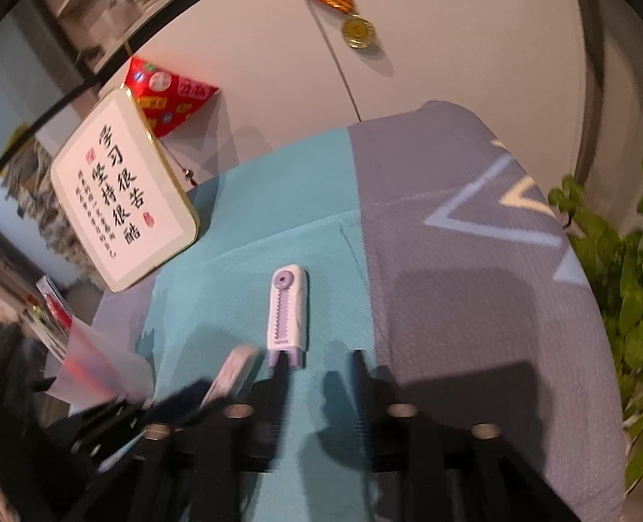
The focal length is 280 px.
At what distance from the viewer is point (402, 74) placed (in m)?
0.411

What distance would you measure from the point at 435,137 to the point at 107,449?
1.265ft

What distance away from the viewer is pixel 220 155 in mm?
584

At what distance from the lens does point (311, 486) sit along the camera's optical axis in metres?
0.116

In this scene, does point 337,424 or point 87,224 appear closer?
point 337,424

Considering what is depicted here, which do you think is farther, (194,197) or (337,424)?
(194,197)

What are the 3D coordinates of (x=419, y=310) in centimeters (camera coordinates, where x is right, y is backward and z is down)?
(5.9, -16.0, 2.9)

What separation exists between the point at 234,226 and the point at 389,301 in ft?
0.635

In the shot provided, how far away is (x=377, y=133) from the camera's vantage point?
11.95 inches

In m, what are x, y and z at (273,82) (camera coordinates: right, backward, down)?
(-0.090, -0.447, -0.343)

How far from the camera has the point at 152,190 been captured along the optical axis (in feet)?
0.910

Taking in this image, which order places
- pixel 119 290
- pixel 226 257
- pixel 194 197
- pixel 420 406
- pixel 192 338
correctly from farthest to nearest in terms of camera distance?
pixel 194 197 → pixel 119 290 → pixel 226 257 → pixel 192 338 → pixel 420 406

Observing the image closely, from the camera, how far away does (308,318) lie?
0.613 ft

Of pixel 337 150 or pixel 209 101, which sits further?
pixel 209 101

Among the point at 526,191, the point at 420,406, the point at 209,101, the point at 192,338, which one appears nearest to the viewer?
the point at 420,406

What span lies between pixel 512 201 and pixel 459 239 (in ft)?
0.200

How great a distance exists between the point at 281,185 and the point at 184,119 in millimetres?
355

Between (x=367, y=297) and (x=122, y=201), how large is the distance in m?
0.313

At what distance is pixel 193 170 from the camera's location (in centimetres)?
61.6

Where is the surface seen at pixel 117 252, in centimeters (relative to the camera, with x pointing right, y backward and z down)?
(-27.4, -30.3, -1.8)

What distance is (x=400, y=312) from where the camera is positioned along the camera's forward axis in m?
0.164

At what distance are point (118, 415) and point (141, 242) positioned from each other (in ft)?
0.785

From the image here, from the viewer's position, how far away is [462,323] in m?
0.144
